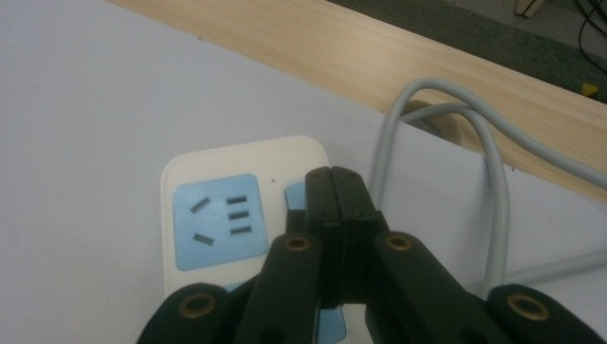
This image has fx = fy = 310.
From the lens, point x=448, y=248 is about 6.0 in away.
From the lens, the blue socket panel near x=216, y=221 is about 4.8 in away.
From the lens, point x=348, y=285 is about 3.1 in away.
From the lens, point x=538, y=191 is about 6.6 in away.
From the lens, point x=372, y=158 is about 6.8 in away.
